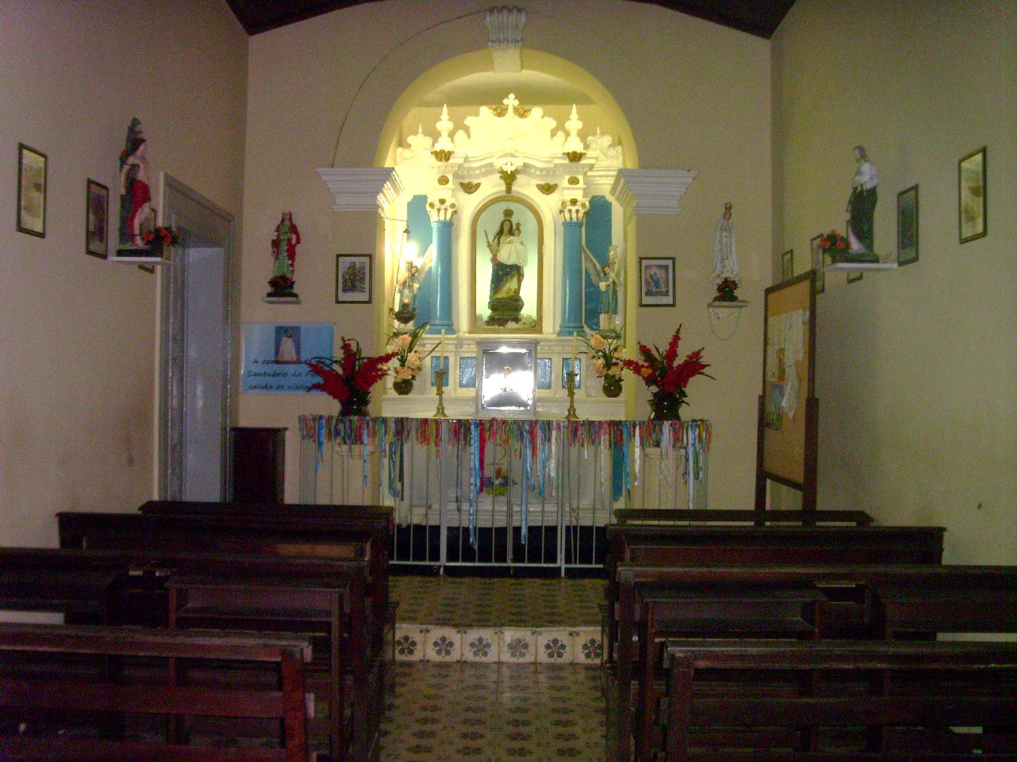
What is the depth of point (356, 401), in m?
6.18
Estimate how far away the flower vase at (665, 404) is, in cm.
605.9
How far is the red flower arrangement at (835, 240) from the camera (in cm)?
456.2
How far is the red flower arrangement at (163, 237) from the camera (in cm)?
465.2
